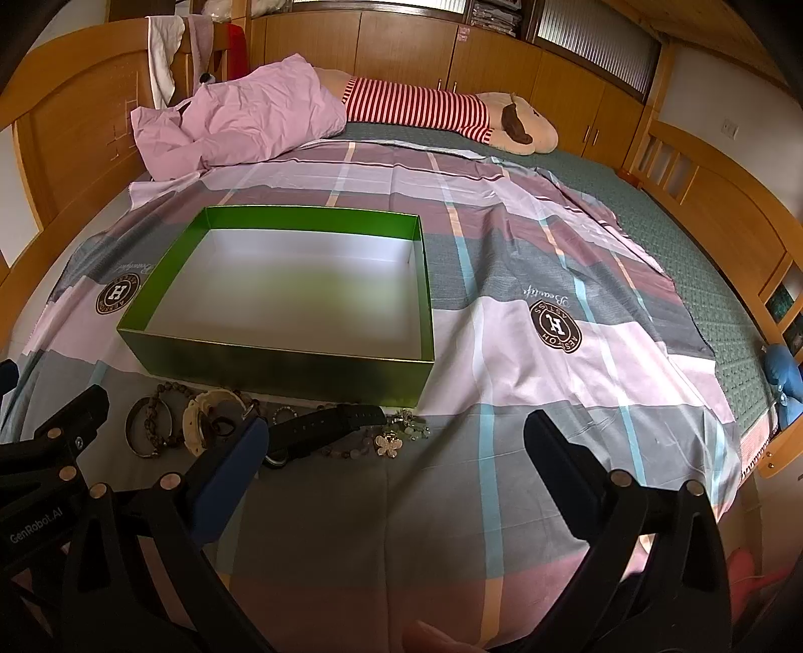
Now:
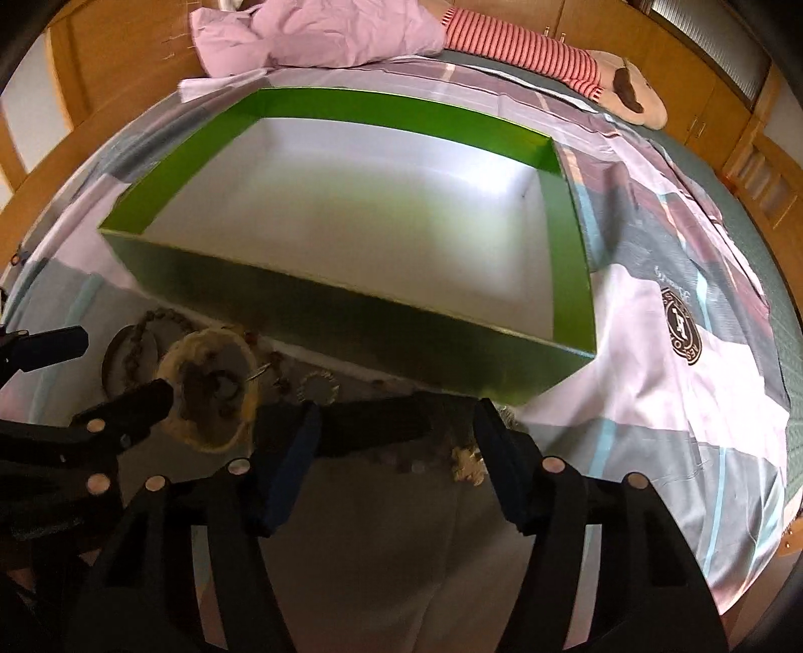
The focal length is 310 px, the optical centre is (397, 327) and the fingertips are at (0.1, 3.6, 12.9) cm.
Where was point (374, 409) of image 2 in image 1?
[310, 420]
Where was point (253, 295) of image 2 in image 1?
[230, 365]
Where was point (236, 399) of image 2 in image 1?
[232, 435]
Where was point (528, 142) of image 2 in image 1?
[402, 224]
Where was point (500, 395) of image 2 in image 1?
[399, 401]
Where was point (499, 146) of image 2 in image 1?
[382, 231]
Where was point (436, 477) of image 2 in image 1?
[368, 458]
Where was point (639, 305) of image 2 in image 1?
[508, 321]
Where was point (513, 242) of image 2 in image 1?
[400, 297]
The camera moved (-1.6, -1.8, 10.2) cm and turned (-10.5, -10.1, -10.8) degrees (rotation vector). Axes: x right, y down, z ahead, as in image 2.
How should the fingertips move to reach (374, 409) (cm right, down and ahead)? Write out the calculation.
Match in image 1: (310, 420)
Lens distortion: too large to triangulate
Depth: about 12.4 cm
Right of the camera = (x - centre x) * depth / focal length = (374 - 397) * 12.4 / 310 = -0.9 cm
Down from the camera = (y - centre y) * depth / focal length = (409 - 327) * 12.4 / 310 = 3.3 cm
From the fingertips = (right, down, depth) - fingertips = (-0.9, 3.3, 12.4) - (0.1, 3.6, 12.9) = (-1.0, -0.3, -0.5) cm
Between the fingers? yes
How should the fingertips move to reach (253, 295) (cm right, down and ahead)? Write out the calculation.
Match in image 1: (230, 365)
Lens distortion: too large to triangulate
Depth: about 12.9 cm
Right of the camera: about -6.5 cm
Down from the camera: about -1.4 cm
From the fingertips = (right, down, depth) - fingertips = (-6.5, -1.4, 12.9) - (0.1, 3.6, 12.9) = (-6.6, -5.0, 0.0) cm
Between the fingers? no
